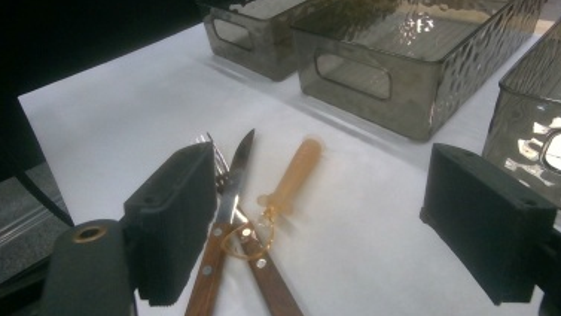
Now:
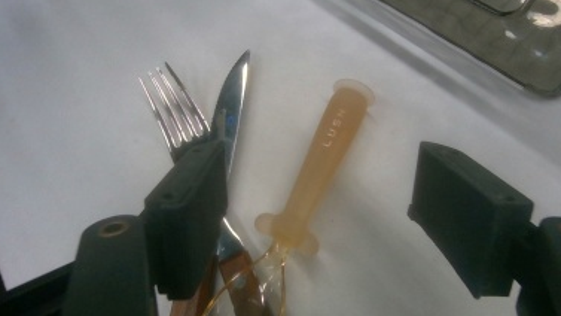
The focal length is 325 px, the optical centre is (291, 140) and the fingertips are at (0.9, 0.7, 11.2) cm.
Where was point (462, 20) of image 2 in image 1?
[370, 108]
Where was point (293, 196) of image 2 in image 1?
[279, 184]
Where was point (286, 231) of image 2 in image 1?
[276, 201]
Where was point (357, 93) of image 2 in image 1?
[316, 142]
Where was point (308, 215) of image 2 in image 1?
[288, 195]
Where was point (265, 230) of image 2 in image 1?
[263, 202]
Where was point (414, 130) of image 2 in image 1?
[349, 162]
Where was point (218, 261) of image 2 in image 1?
[230, 226]
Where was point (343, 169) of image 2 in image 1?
[309, 181]
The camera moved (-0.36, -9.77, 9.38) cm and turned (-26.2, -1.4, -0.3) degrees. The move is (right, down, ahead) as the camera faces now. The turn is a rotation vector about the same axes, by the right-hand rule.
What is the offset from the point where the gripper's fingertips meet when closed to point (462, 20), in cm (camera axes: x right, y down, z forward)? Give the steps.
Match in image 1: (370, 108)
Lens distortion: small
With the camera's turn undone = (370, 108) rotated by (26.2, 1.4, 0.3) degrees = (394, -62)
Disparity in y = -62 − 20 = -82 px
Pixels from centre = -62 − 140 = -202 px
Depth = (focal length × move down − pixels from centre × move ahead) / disparity = (325 × (-9.77) − (-202) × 9.38) / (-82) = (-3175.25 − (-1894.76)) / (-82) = -1280.49 / (-82) = 15.6 cm
Right of the camera = (x − centre x) × depth / focal length = (462 − 291) × 15.6 / 325 = 8.2 cm
Down from the camera = (y − centre y) × depth / focal length = (20 − 140) × 15.6 / 325 = -5.8 cm
From the fingertips = (right, down, depth) − fingertips = (8.2, -5.8, 15.6) − (0.9, 0.7, 11.2) = (7.3, -6.5, 4.4) cm
Would the fingertips close on that exact spot? no
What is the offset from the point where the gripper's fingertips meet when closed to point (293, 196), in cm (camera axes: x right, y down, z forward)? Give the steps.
Match in image 1: (279, 184)
Lens distortion: small
With the camera's turn undone = (279, 184) rotated by (26.2, 1.4, 0.3) degrees = (287, 31)
Disparity in y = 31 − 196 = -165 px
Pixels from centre = 31 − 140 = -109 px
Depth = (focal length × move down − pixels from centre × move ahead) / disparity = (325 × (-9.77) − (-109) × 9.38) / (-165) = (-3175.25 − (-1022.42)) / (-165) = -2152.83 / (-165) = 13.0 cm
Right of the camera = (x − centre x) × depth / focal length = (293 − 291) × 13.0 / 325 = 0.1 cm
Down from the camera = (y − centre y) × depth / focal length = (196 − 140) × 13.0 / 325 = 2.2 cm
From the fingertips = (right, down, depth) − fingertips = (0.1, 2.2, 13.0) − (0.9, 0.7, 11.2) = (-0.8, 1.5, 1.8) cm
Would the fingertips close on that exact spot? no
